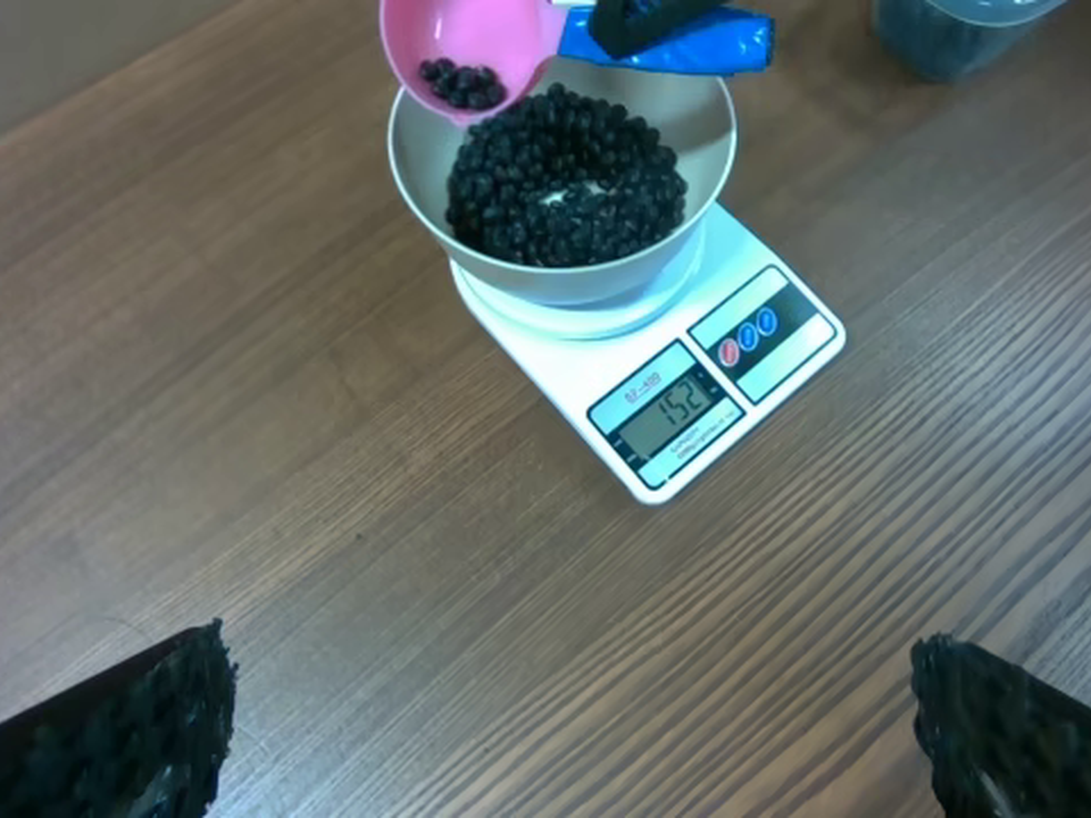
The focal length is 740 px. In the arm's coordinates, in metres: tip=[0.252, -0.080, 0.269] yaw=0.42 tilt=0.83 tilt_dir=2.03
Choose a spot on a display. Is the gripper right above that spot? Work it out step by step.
Display: pixel (683, 401)
Where the gripper would land: (613, 689)
Offset right in the picture ~ 0.038 m
Offset up in the picture ~ 0.143 m
Picture right, in the arm's axes = (cos(yaw), sin(yaw)) = (cos(0.42), sin(0.42)) = (0.913, 0.408)
Picture up, in the arm's axes = (-sin(yaw), cos(yaw)) = (-0.408, 0.913)
Move = offset right * picture right + offset up * picture up = 0.038 * (0.913, 0.408) + 0.143 * (-0.408, 0.913) = (-0.024, 0.146) m
Target = tip + move = (0.252, -0.080) + (-0.024, 0.146) = (0.228, 0.066) m
Length of the move = sqrt((-0.024)**2 + 0.146**2) = 0.148 m
Lined up (within 0.02 m)? 0.148 >= 0.02, so no
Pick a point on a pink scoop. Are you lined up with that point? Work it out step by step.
Pink scoop: pixel (501, 35)
Where the gripper would land: (613, 689)
Offset right in the picture ~ -0.044 m
Offset up in the picture ~ 0.255 m
Picture right, in the arm's axes = (cos(yaw), sin(yaw)) = (cos(0.42), sin(0.42)) = (0.913, 0.408)
Picture up, in the arm's axes = (-sin(yaw), cos(yaw)) = (-0.408, 0.913)
Move = offset right * picture right + offset up * picture up = -0.044 * (0.913, 0.408) + 0.255 * (-0.408, 0.913) = (-0.144, 0.215) m
Target = tip + move = (0.252, -0.080) + (-0.144, 0.215) = (0.108, 0.135) m
Length of the move = sqrt((-0.144)**2 + 0.215**2) = 0.259 m
Lined up (within 0.02 m)? 0.259 >= 0.02, so no
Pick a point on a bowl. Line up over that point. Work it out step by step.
Bowl: pixel (676, 101)
Where the gripper would land: (613, 689)
Offset right in the picture ~ 0.035 m
Offset up in the picture ~ 0.291 m
Picture right, in the arm's axes = (cos(yaw), sin(yaw)) = (cos(0.42), sin(0.42)) = (0.913, 0.408)
Picture up, in the arm's axes = (-sin(yaw), cos(yaw)) = (-0.408, 0.913)
Move = offset right * picture right + offset up * picture up = 0.035 * (0.913, 0.408) + 0.291 * (-0.408, 0.913) = (-0.087, 0.280) m
Target = tip + move = (0.252, -0.080) + (-0.087, 0.280) = (0.165, 0.200) m
Length of the move = sqrt((-0.087)**2 + 0.280**2) = 0.293 m
Lined up before the move (within 0.02 m)? 0.293 >= 0.02, so no
